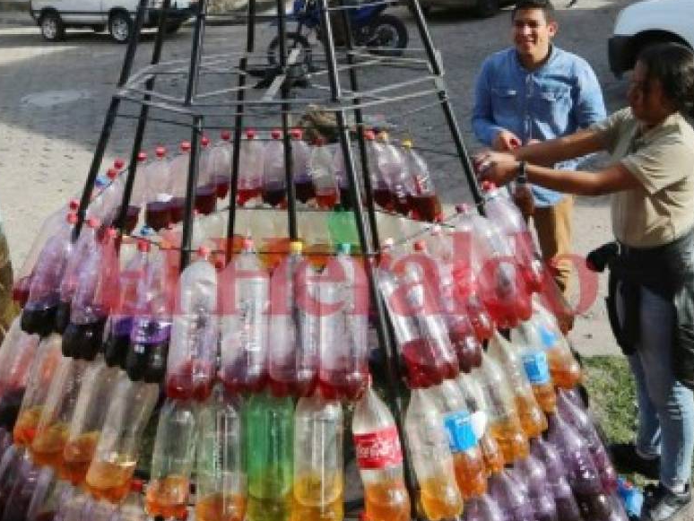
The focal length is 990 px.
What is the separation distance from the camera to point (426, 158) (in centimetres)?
950

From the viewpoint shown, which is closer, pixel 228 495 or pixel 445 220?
pixel 228 495

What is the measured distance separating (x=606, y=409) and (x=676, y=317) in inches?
56.9

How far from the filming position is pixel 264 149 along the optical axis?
434cm

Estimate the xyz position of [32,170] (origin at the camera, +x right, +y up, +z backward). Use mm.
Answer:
(-3200, 912, -10108)

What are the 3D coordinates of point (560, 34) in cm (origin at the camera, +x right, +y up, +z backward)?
(331, 349, -1545)

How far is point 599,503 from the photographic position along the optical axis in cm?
326

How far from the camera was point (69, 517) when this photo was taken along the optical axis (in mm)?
3045

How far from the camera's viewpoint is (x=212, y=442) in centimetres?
283

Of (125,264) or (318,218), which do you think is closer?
(125,264)

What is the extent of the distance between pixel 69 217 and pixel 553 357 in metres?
1.72

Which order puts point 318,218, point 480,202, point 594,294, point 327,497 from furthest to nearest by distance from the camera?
point 594,294 → point 318,218 → point 480,202 → point 327,497

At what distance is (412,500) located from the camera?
9.36 ft

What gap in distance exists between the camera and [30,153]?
35.5 ft

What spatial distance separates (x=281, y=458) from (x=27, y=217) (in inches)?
250

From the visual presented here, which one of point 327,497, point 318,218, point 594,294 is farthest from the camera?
point 594,294

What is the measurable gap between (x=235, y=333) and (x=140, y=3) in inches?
46.0

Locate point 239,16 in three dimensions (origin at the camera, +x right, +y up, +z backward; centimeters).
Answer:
(-41, 94, -385)

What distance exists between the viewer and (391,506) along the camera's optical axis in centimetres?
273

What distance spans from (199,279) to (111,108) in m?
0.65

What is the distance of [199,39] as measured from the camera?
2979mm

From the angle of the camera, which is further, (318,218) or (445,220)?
(318,218)

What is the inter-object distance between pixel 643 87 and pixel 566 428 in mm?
1190
